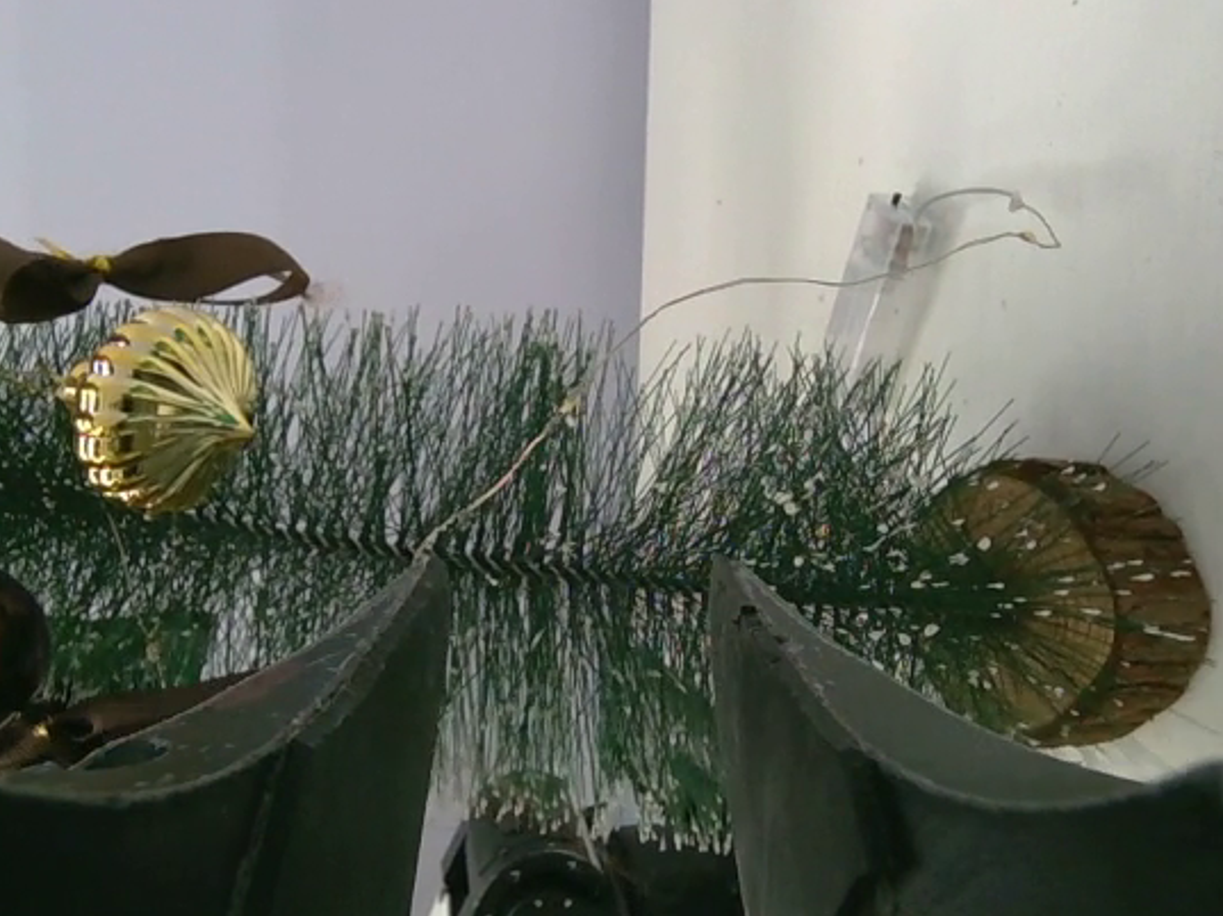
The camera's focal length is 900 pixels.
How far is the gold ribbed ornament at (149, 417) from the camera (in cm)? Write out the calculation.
Physical size ≈ 3.7 cm
Endpoints: (96, 486), (221, 327)
Apparent size = √((221 - 96)² + (486 - 327)²) = 202 px
Distance = focal length × physical size / apparent size = 900 × 3.7 / 202 = 16.5 cm
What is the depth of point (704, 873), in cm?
43.2
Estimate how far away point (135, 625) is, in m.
0.205
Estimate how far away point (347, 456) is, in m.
0.205
